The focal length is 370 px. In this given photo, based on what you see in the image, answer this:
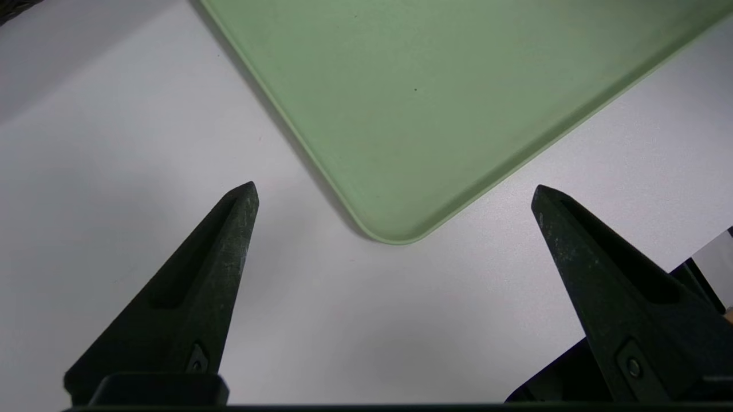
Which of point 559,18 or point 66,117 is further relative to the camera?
point 559,18

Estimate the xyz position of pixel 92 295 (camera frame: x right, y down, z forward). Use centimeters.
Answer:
(-18.6, 5.9, 24.8)

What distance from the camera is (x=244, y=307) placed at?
0.845ft

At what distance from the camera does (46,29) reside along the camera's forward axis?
0.240 meters

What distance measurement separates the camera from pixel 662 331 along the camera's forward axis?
6.9 centimetres

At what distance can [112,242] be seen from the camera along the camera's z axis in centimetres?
24.8

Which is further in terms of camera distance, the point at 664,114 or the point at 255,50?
the point at 664,114

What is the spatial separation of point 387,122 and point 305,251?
0.108m

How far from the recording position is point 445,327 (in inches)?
10.69

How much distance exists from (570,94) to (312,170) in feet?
0.652

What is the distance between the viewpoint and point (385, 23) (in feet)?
0.849

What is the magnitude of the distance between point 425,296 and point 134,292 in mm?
203

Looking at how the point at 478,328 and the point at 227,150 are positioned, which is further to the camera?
the point at 478,328

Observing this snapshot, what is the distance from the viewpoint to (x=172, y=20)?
0.247 m

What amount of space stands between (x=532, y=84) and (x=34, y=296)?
376 millimetres

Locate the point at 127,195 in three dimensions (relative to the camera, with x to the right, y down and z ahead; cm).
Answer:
(-16.1, -0.8, 24.8)

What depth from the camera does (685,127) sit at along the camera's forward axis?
283 mm

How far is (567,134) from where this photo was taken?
0.274m

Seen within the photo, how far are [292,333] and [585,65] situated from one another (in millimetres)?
291

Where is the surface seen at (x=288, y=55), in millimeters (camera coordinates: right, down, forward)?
(-53, -105, 253)

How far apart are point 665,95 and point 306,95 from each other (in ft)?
0.895
